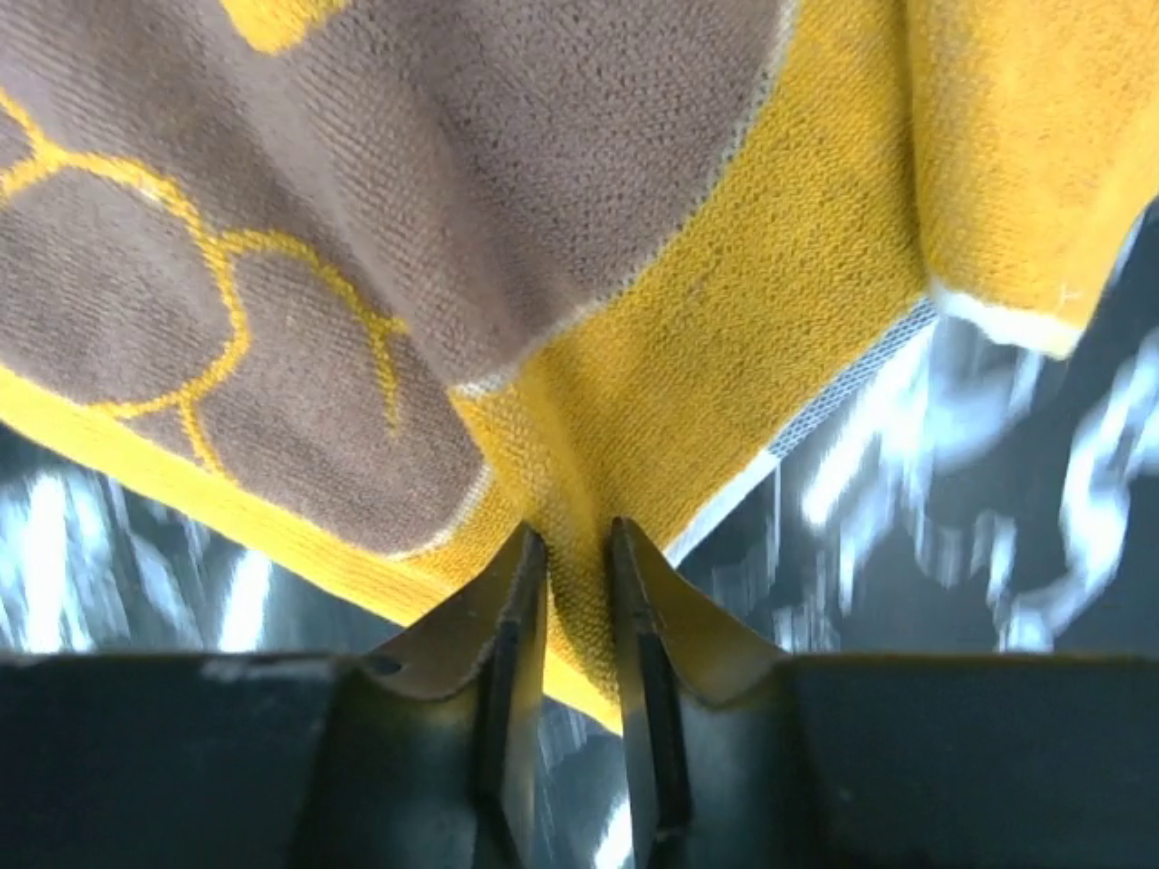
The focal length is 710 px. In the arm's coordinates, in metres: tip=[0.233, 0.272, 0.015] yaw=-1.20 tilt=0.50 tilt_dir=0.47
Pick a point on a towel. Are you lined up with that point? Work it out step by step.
Towel: at (381, 281)
Going straight down, the gripper lands at: (578, 534)
Error right in the image ≈ -0.035 m
Error up in the image ≈ 0.052 m
Image right, in the arm's axes = (cos(yaw), sin(yaw)) = (cos(-1.20), sin(-1.20)) = (0.362, -0.932)
Image up, in the arm's axes = (-sin(yaw), cos(yaw)) = (0.932, 0.362)
Move = error right × image right + error up × image up = -0.035 × (0.362, -0.932) + 0.052 × (0.932, 0.362) = (0.036, 0.051) m
New position = tip + move = (0.233, 0.272) + (0.036, 0.051) = (0.269, 0.323) m
Distance to move = √(0.036² + 0.051²) = 0.062 m
Lined up (within 0.02 m)? 0.062 ≥ 0.02, so no
